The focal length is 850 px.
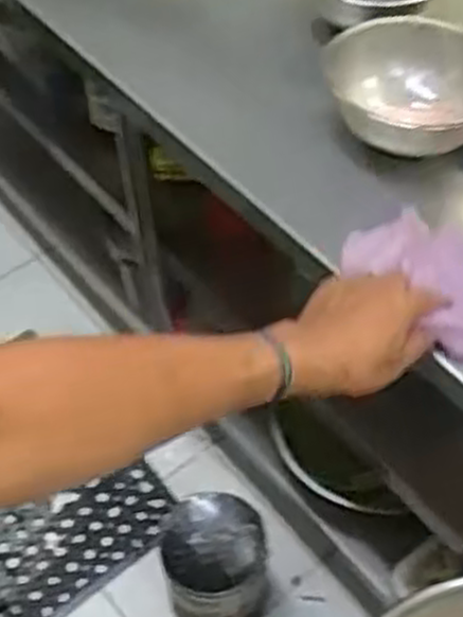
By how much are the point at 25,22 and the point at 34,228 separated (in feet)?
2.182

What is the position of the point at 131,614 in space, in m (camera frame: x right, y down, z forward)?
(-0.156, 0.483, 1.353)

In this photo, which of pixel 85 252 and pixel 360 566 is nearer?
pixel 360 566

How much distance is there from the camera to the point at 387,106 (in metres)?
0.802

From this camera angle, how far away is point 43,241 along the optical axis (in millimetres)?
1751

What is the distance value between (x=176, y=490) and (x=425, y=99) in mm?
886

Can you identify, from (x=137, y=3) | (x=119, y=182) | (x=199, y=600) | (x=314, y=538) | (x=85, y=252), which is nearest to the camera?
(x=137, y=3)

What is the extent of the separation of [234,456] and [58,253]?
559mm

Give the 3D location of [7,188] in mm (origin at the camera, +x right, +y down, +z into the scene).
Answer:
(-467, -253, 1803)

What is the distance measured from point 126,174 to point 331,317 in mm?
738

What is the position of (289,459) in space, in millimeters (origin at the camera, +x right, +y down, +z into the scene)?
(87, 223, 1248)

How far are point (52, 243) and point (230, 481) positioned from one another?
24.48 inches

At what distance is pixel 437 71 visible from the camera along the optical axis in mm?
819

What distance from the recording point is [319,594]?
1.363 metres

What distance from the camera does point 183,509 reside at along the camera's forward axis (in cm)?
122.8

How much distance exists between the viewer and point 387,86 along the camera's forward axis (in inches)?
31.67

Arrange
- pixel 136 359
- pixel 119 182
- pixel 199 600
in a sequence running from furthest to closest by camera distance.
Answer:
1. pixel 119 182
2. pixel 199 600
3. pixel 136 359

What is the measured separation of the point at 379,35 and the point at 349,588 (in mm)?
897

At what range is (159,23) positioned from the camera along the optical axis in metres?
1.027

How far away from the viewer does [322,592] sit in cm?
136.8

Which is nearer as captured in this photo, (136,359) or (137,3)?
(136,359)

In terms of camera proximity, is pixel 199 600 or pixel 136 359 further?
pixel 199 600

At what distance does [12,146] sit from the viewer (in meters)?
1.815
